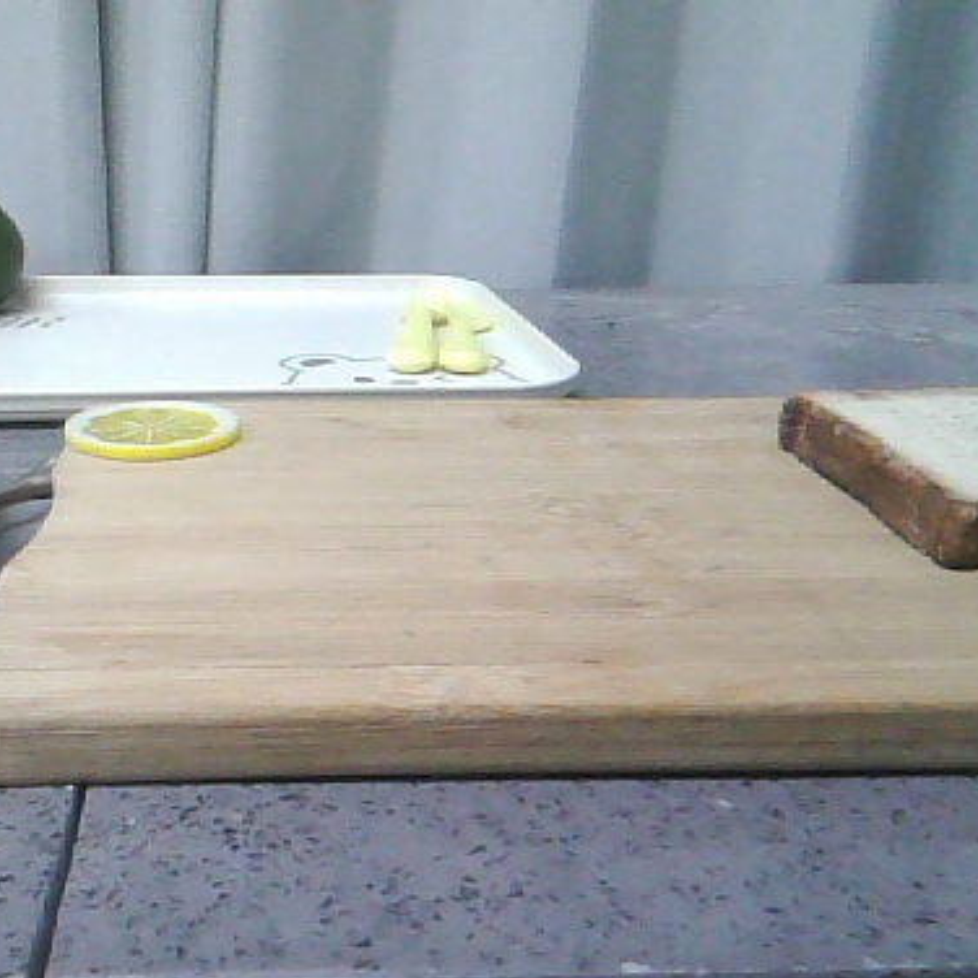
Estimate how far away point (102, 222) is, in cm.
78.5
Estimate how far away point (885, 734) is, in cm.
25.9
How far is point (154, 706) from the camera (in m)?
0.26
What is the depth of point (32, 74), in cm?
73.5
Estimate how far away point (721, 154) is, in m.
0.83
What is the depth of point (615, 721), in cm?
25.6
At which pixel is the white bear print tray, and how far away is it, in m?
(396, 349), 0.567 m
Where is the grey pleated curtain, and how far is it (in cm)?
(896, 141), 86.9 cm
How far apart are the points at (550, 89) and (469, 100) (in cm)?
5.1
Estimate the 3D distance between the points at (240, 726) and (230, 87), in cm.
60.3
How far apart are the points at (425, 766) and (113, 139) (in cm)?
62.5
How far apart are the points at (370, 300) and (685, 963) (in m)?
0.58
